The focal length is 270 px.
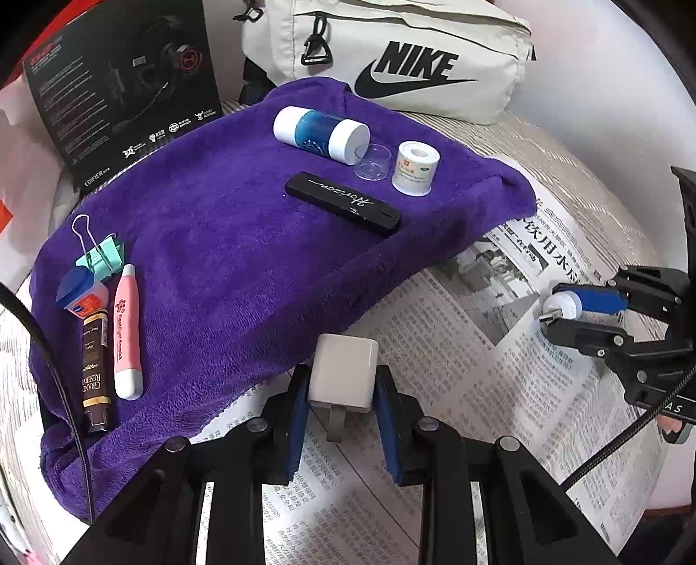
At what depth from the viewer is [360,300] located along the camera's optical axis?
0.123 metres

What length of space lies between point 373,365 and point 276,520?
8.8 cm

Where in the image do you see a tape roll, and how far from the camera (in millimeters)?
(415, 168), 167 millimeters

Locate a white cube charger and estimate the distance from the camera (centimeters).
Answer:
(344, 357), 10.5 centimeters

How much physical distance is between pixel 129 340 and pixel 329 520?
0.452ft

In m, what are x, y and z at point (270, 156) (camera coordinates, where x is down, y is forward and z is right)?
(-0.109, 0.209, -0.065)

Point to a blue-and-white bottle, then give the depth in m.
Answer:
(321, 134), 0.183 m

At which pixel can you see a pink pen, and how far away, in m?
[126,333], 0.113 m

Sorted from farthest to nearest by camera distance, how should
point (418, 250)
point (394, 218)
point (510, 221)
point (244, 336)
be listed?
point (510, 221)
point (394, 218)
point (418, 250)
point (244, 336)

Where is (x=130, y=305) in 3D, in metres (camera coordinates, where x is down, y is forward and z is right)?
(0.011, 0.123, -0.128)

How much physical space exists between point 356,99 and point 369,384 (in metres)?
0.247

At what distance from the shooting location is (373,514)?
8.8cm

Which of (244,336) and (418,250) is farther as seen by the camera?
(418,250)

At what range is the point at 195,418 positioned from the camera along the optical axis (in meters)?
0.091

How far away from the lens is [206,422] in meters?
0.101

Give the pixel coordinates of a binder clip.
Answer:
(102, 258)

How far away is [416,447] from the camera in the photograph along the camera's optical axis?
69mm

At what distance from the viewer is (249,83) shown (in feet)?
0.953

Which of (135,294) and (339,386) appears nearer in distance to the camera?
(339,386)

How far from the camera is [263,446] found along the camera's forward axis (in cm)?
6.9

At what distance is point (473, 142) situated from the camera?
25.8 centimetres

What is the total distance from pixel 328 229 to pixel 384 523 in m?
0.164

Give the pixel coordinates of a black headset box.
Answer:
[124, 80]
